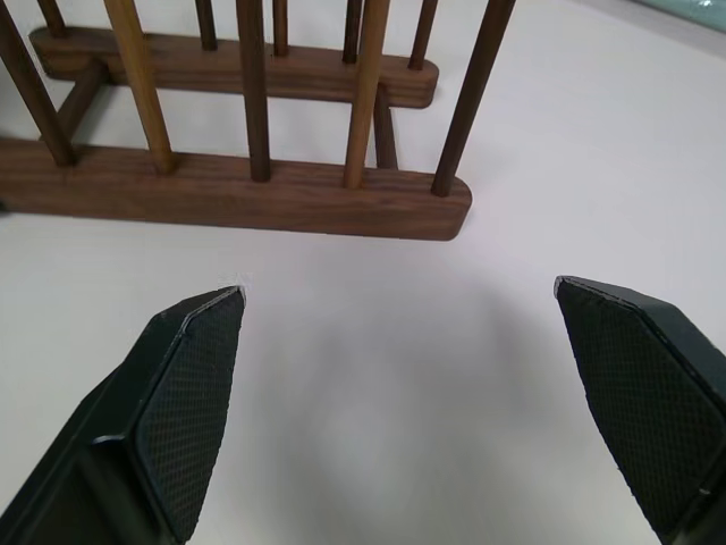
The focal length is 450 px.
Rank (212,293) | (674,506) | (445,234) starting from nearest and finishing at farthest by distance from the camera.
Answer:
(674,506)
(212,293)
(445,234)

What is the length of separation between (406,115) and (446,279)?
0.373 ft

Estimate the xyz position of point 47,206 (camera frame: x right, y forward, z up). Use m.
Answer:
(-0.119, 0.170, 0.025)

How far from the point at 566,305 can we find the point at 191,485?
8.2cm

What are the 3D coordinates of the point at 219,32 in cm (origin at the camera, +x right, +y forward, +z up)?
(-8.5, 27.3, 14.7)

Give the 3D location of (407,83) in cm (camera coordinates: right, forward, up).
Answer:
(2.7, 24.1, 10.2)

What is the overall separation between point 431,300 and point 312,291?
0.044 meters

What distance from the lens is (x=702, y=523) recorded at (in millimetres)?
61

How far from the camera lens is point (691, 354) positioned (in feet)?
0.213

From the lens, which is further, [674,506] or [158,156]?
[158,156]

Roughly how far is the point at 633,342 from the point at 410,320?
0.300ft

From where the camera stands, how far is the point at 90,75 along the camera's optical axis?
219mm

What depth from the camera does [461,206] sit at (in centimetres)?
17.8

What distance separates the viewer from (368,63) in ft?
0.467

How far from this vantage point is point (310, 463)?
0.126m

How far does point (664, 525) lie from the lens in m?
0.067

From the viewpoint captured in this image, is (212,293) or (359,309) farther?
(359,309)

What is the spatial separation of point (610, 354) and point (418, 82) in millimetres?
199

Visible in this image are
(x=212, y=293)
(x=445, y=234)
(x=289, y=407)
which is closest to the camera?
(x=212, y=293)

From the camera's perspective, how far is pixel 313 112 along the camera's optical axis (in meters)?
0.238

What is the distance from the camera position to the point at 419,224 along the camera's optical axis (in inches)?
7.11

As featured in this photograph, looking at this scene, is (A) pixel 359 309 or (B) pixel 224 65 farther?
(B) pixel 224 65

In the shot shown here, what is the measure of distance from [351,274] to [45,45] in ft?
0.632
